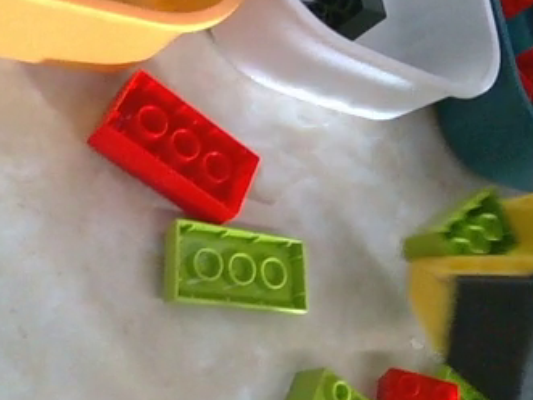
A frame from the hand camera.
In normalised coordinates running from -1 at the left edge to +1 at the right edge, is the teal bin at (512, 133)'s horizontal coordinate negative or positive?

positive

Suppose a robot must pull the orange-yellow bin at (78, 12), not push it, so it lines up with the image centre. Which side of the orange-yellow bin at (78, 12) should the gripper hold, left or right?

right

